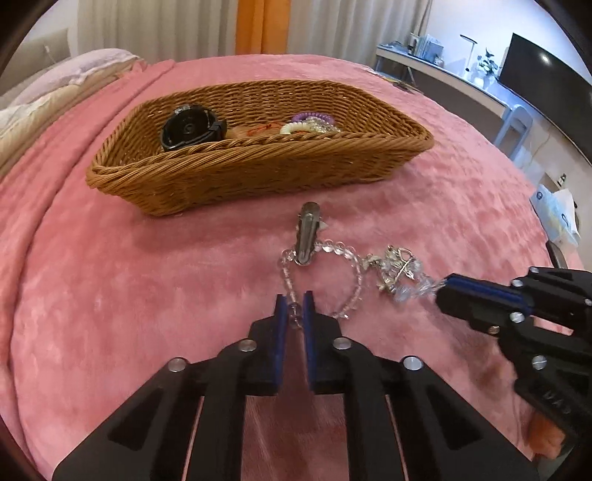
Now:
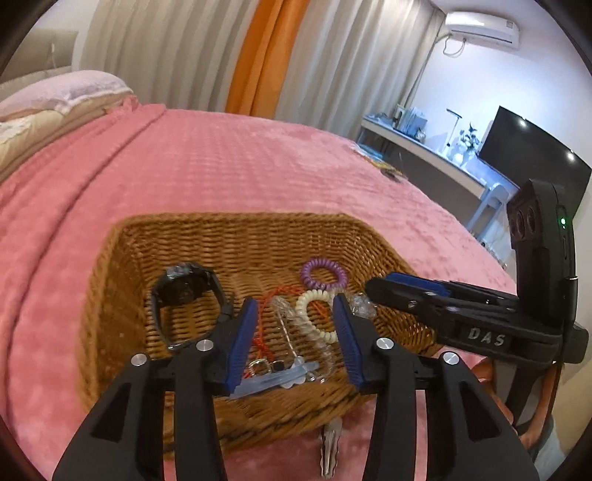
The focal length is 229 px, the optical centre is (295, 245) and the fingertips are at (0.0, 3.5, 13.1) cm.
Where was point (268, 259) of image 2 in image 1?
[263, 113]
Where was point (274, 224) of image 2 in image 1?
[264, 87]
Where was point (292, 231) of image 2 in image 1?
[281, 92]
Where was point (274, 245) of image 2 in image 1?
[267, 103]
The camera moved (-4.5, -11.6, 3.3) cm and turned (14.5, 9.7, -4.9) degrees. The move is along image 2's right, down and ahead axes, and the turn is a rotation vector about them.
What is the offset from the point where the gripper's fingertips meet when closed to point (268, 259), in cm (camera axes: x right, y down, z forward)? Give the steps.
Same point in image 1: (263, 113)
Lens distortion: too large to triangulate
Estimated depth ≈ 24.1 cm
Right of the camera = (x - centre x) × depth / focal length = (268 - 295) × 24.1 / 229 = -2.8 cm
Down from the camera = (y - centre y) × depth / focal length = (259 - 245) × 24.1 / 229 = 1.5 cm
Offset = (right, down, depth) - fingertips = (-2.8, 1.5, 24.1) - (0.0, 3.5, 13.1) = (-2.8, -2.0, 11.0) cm
Between the fingers? no
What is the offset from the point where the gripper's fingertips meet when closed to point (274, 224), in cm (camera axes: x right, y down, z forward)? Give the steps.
Same point in image 1: (264, 87)
Lens distortion: too large to triangulate
Estimated depth ≈ 23.3 cm
Right of the camera = (x - centre x) × depth / focal length = (274 - 295) × 23.3 / 229 = -2.1 cm
Down from the camera = (y - centre y) × depth / focal length = (224 - 245) × 23.3 / 229 = -2.1 cm
Offset = (right, down, depth) - fingertips = (-2.1, -2.1, 23.3) - (0.0, 3.5, 13.1) = (-2.1, -5.6, 10.2) cm
Between the fingers? no
